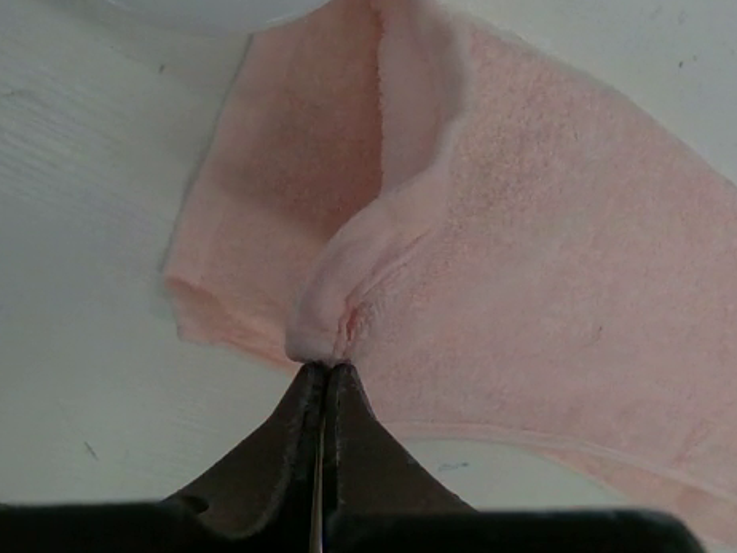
> Find the depth of the point at 82,171. Give it in centimeters.
20.8 cm
> What's the distance to the cloth @ 324,319 from the camera position in centimeters?
14.7 cm
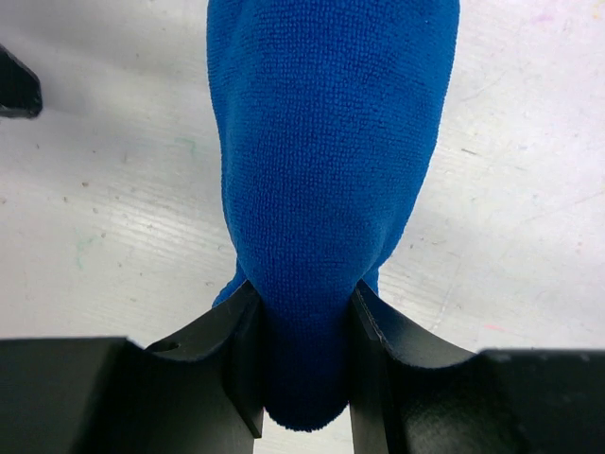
> Find the depth of the rolled blue towel @ 326,170. Give it in centimeters.
9.4 cm
> What's the distance to the point at 112,23 from the camera position in centimeters?
20.0 cm
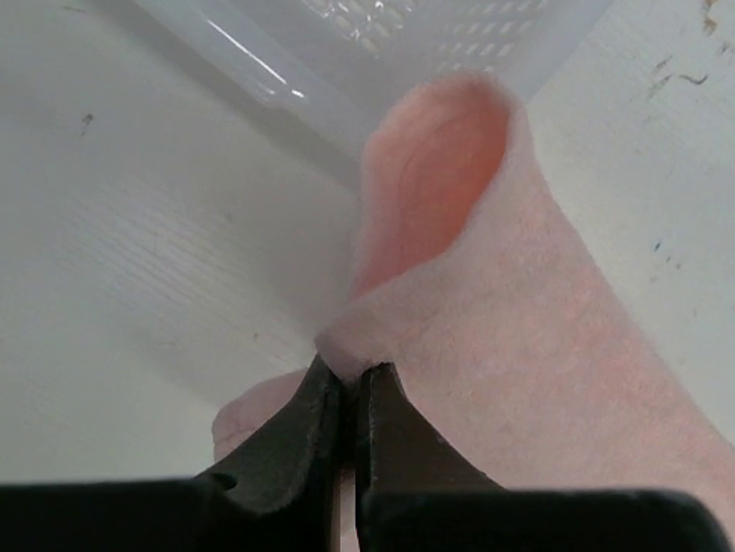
> Find the depth of the point at 40,304. Give it in centimeters.
29.1 cm
> What's the distance to the point at 133,133 from the camera position in centimeters?
27.7 cm
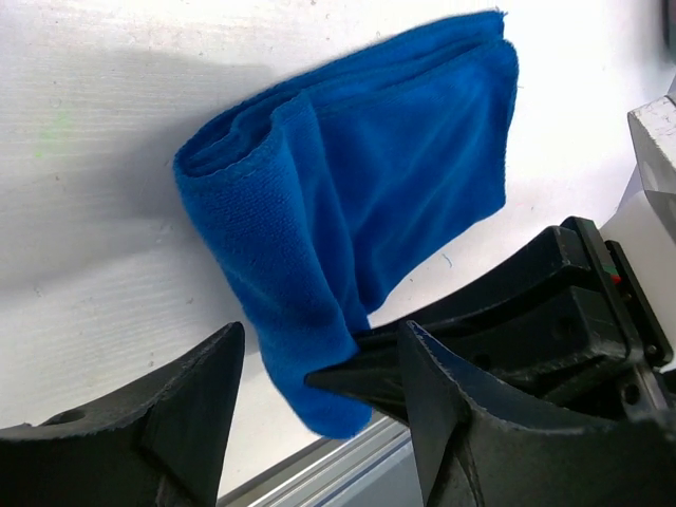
> Find the depth of the blue towel @ 359,158. Give it in centimeters.
21.0 cm
> What's the distance to the point at 651,30 from the camera position in centimeters?
42.4 cm
